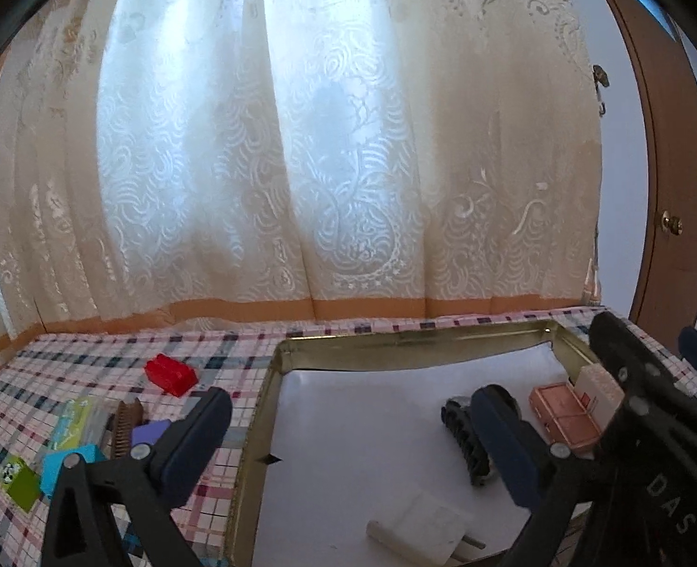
The vector from the gold tin tray at (407, 337) to the red brick at (169, 373) has a length of 24.0 centimetres.
Relative to the camera, the brown comb at (124, 428) sits at a depth of 16.7 centimetres.
Behind the white charger at (419, 531), at a greater camera distance, sits the gold tin tray at (407, 337), by 15.6 centimetres.
The spot at (345, 257) sits 34.5 centimetres from the camera.
Going straight from the purple block at (149, 432) to the brown comb at (124, 428) covers 3.5 centimetres.
The red brick at (169, 373) sits 24.2 centimetres from the camera.
The camera is separated from the pink compact at (565, 423) by 15.2 centimetres.
